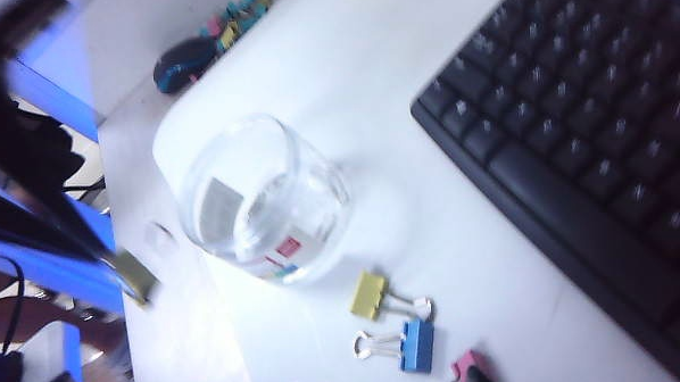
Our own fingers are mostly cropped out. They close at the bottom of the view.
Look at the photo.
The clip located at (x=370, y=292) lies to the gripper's right.
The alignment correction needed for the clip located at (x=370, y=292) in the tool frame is 0.034 m right and 0.140 m down.
